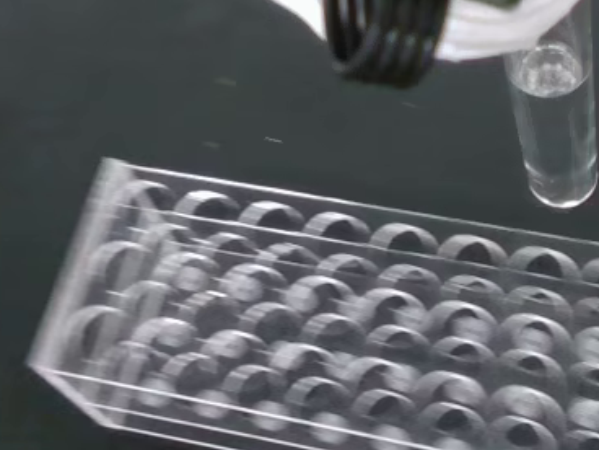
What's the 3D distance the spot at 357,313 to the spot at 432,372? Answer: approx. 3.8 cm
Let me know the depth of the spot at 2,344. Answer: approx. 41.9 cm
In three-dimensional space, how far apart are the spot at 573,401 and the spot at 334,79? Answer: approx. 18.0 cm
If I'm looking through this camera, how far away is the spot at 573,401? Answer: approx. 37.4 cm
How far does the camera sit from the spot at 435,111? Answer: approx. 44.1 cm
